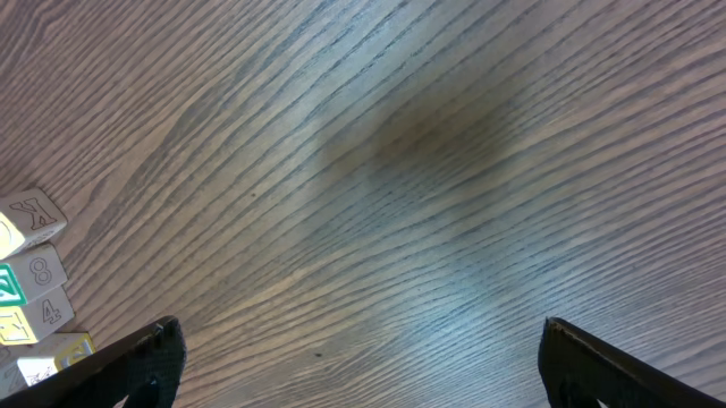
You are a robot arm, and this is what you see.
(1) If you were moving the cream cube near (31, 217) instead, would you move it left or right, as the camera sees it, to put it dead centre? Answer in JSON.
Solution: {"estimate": "right"}
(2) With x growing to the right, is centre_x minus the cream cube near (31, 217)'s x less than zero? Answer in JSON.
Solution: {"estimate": "no"}
